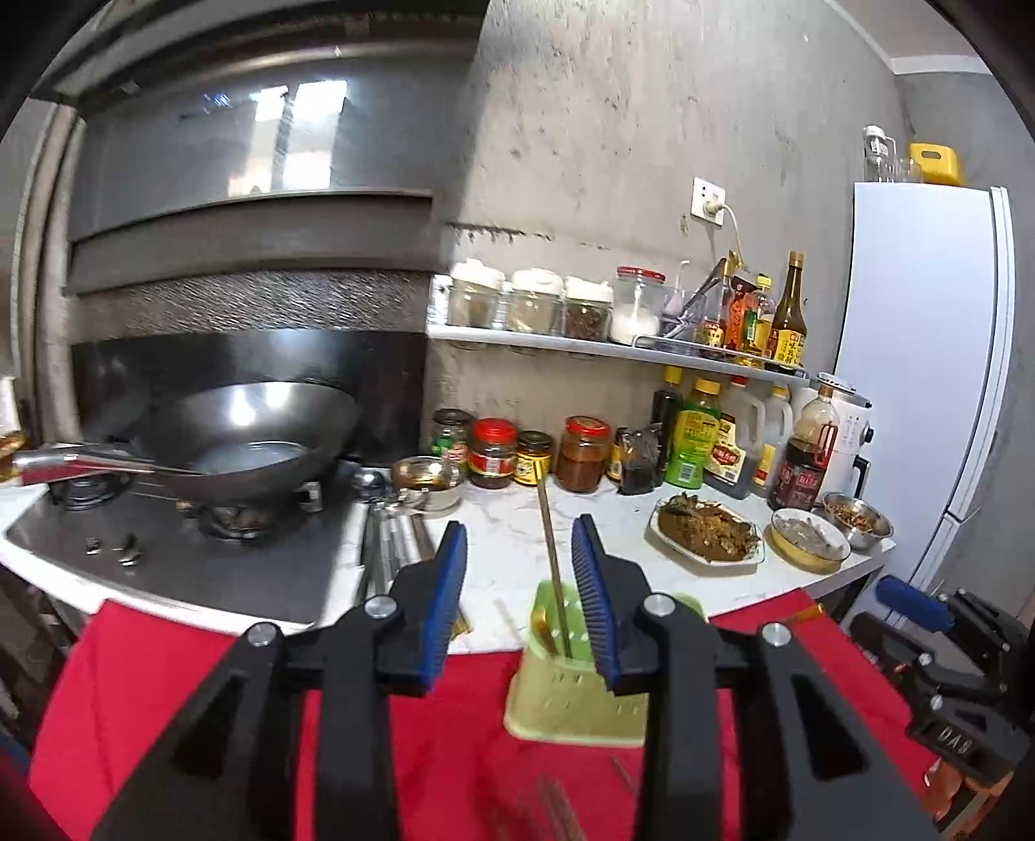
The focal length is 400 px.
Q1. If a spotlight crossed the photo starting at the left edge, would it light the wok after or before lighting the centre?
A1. before

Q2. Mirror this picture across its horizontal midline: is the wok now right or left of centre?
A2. left

